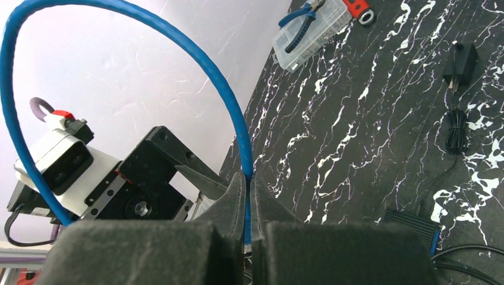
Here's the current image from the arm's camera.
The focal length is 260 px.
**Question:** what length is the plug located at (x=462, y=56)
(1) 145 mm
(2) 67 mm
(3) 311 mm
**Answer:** 2

